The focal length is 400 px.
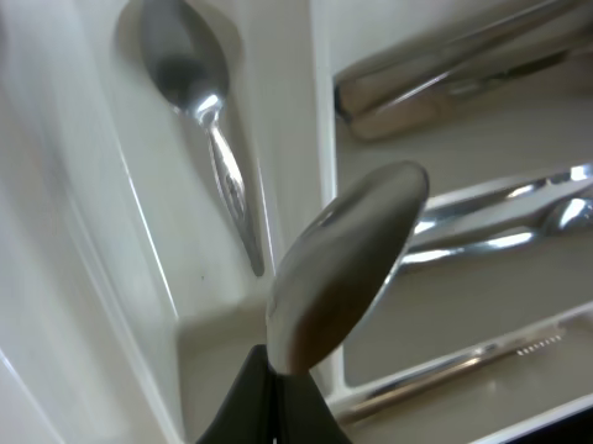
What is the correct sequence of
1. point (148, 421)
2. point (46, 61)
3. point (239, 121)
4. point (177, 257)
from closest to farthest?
point (46, 61) < point (239, 121) < point (177, 257) < point (148, 421)

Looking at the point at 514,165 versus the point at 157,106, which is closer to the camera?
the point at 157,106

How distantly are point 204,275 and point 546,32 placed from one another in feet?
0.650

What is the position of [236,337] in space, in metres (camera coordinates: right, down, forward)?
(-0.033, 0.063, 0.218)

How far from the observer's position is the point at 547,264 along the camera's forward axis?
256 millimetres

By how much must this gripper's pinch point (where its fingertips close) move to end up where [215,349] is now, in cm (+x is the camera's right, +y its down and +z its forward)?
(-3.9, 3.6, 12.1)

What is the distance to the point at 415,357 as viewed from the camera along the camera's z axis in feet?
0.713

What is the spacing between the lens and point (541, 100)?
19.9 cm

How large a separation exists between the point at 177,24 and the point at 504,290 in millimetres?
226

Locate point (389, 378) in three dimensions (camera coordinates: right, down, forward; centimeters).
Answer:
(4.8, 8.2, 21.1)

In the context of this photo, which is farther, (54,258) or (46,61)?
(54,258)

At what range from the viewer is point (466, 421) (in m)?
0.282

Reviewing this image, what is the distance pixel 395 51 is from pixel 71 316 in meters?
0.189

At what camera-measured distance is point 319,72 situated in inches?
4.83

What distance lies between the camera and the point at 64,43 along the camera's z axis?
131mm

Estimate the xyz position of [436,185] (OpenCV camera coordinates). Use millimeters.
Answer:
(56, -15, 165)

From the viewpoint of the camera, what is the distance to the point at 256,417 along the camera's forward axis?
0.201ft

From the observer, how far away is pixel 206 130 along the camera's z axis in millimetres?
162

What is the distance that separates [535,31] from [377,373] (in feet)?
0.596

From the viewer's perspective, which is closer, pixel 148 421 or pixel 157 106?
pixel 157 106

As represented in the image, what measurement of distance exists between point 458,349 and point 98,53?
0.723 ft

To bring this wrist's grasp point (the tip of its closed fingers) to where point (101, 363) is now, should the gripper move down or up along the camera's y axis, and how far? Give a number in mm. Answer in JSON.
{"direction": "down", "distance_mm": 39}

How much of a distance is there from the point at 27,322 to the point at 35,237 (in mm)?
46

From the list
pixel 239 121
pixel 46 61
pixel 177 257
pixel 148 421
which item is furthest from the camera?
pixel 148 421

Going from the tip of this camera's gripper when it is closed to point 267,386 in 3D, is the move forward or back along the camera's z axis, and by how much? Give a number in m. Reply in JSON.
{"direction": "back", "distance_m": 0.023}

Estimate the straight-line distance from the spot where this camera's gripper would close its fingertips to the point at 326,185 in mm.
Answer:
67

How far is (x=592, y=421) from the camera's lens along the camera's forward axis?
1.382 ft
